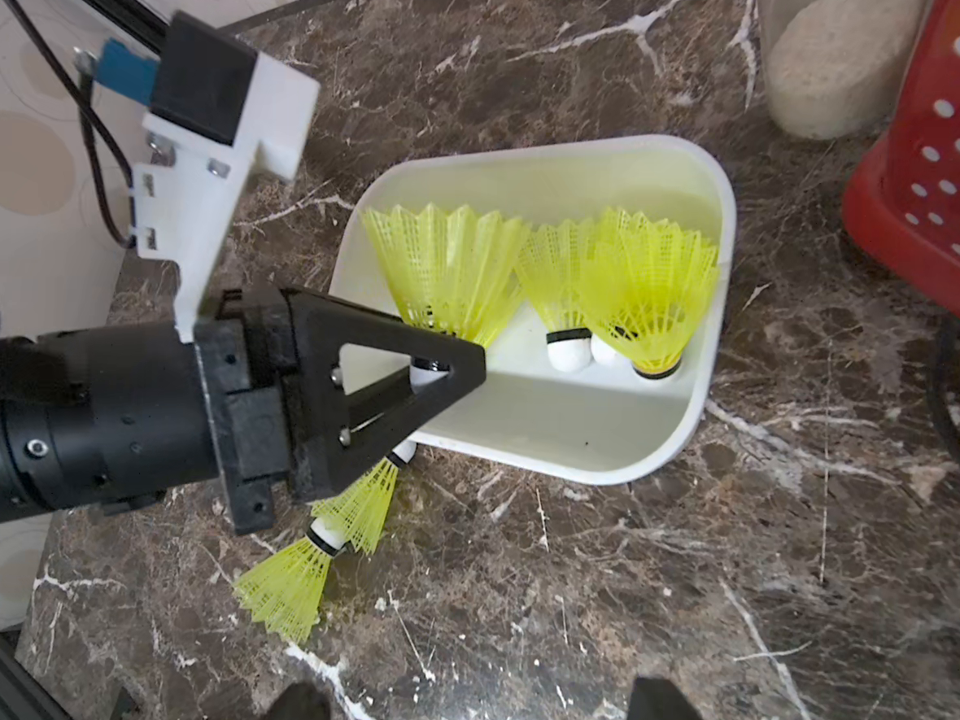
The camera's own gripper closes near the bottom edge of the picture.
Input: How much do the fingers need to go left or right to get in line with the neon yellow shuttlecock near (652, 272) in cm? Count right as positive.
Output: 8.3
Input: Give me the side offset to the white storage box near (597, 425), measured from the fingertips. In cm, please. Positive means right.
Output: 6.8
Input: Forward distance along the gripper's pointing direction, fingertips to the white storage box near (597, 425) in cm?
Output: 21.8
